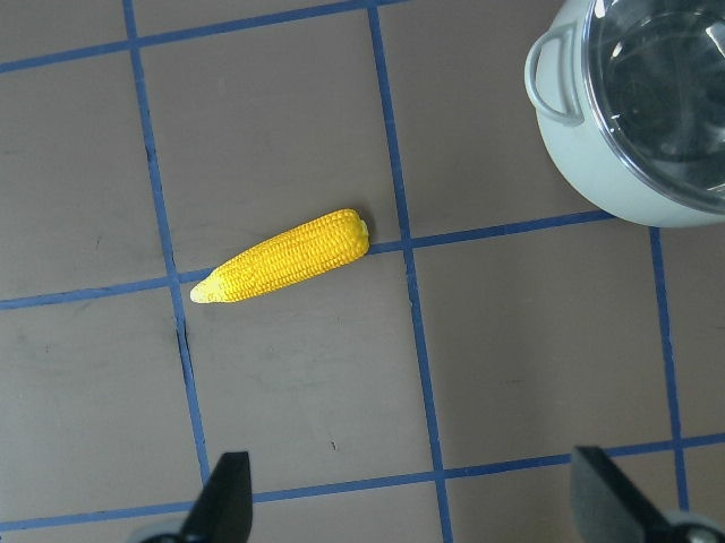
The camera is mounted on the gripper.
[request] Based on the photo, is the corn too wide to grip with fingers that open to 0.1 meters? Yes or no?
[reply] No
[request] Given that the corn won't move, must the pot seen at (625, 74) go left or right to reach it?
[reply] Left
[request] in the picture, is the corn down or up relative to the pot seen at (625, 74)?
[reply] Down
